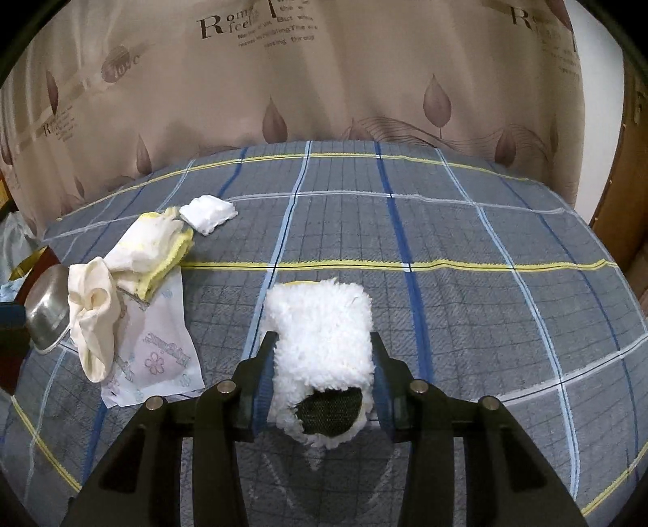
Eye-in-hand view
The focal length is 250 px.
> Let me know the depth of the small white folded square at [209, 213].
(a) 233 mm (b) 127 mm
(a)
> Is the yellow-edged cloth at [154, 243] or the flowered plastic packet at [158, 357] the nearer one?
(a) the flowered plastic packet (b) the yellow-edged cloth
(a)
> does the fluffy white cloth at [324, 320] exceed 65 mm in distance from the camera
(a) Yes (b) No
(a)
